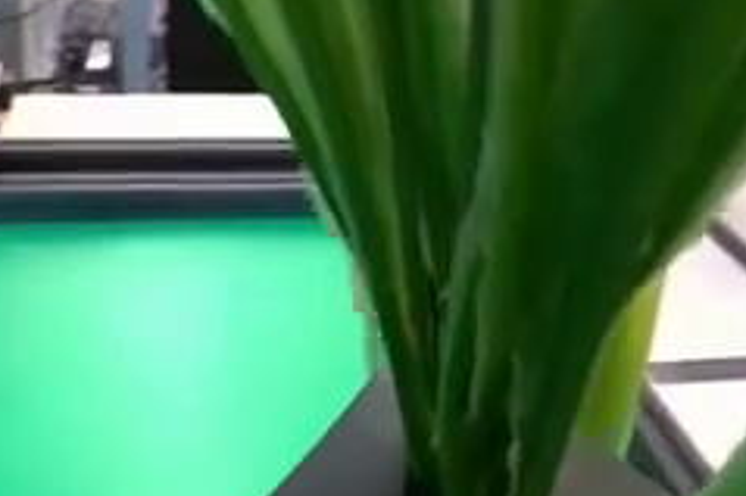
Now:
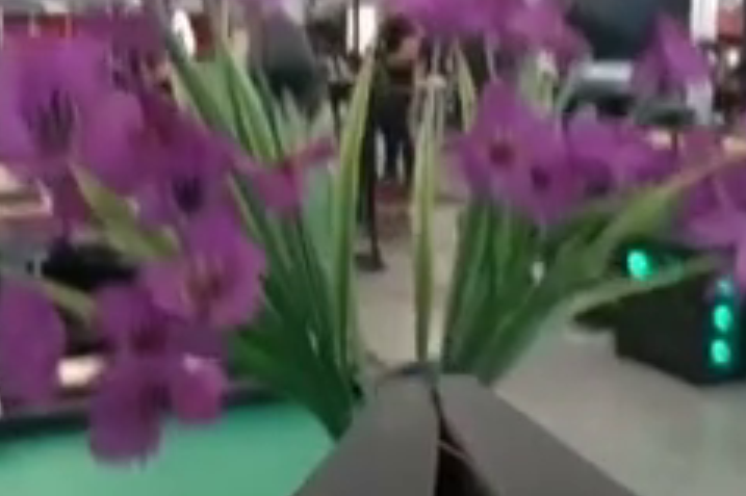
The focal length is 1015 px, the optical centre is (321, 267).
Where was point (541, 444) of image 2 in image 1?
on the gripper
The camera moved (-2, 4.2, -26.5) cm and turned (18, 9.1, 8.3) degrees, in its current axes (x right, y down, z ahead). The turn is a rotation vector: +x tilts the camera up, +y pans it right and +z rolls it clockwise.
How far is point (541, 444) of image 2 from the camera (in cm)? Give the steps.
In image 1: it moves with the camera, so can't triangulate
Depth by eye ≈ 8.6 cm
